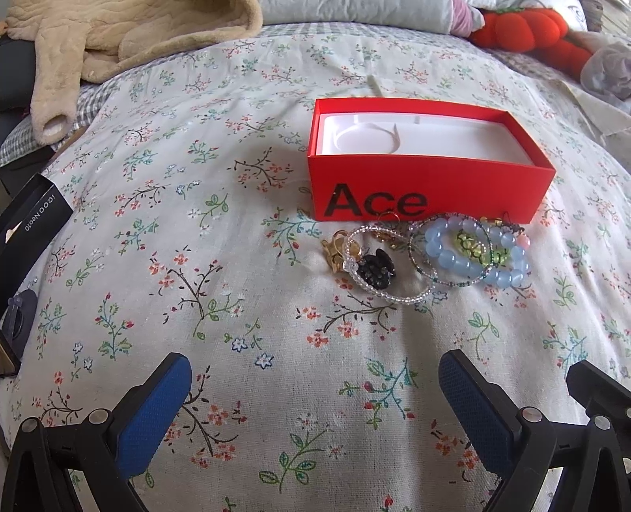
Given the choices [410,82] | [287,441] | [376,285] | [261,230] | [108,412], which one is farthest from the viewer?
[410,82]

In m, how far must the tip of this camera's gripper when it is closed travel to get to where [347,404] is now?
0.038

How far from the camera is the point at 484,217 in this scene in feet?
0.621

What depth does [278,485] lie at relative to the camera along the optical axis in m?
0.110

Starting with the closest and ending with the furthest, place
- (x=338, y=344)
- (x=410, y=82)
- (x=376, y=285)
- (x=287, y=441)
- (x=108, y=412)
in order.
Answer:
(x=108, y=412) → (x=287, y=441) → (x=338, y=344) → (x=376, y=285) → (x=410, y=82)

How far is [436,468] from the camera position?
0.106 metres

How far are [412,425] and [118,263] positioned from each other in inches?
9.03

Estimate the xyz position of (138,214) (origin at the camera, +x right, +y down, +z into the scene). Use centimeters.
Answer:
(-15.8, -4.5, 21.9)

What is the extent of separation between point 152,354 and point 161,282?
0.174 feet

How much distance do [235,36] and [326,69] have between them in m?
0.203

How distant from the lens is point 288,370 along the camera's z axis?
0.145 m

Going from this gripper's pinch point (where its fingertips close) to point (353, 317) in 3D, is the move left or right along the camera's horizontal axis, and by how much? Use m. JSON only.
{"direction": "right", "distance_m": 0.022}

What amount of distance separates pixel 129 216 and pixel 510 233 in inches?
12.36

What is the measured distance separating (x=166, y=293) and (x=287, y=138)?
0.601 ft

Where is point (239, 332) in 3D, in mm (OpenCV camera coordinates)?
(-45, 38, 160)

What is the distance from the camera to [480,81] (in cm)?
37.2

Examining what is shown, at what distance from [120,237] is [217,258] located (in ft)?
0.330

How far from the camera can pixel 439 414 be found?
12.3 cm

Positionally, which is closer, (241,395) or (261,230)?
(241,395)

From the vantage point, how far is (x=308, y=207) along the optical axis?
21.7 centimetres

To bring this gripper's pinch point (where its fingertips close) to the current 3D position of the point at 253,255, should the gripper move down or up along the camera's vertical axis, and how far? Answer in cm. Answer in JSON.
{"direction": "up", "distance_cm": 4.1}

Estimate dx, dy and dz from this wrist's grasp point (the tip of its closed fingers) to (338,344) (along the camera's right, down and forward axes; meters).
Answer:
(0.012, 0.008, 0.023)

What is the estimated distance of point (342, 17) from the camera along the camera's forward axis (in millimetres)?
561

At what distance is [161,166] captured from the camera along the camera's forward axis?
25.9cm

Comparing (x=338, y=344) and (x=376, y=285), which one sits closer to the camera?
(x=338, y=344)

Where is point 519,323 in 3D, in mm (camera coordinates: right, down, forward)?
(125, 36, 144)
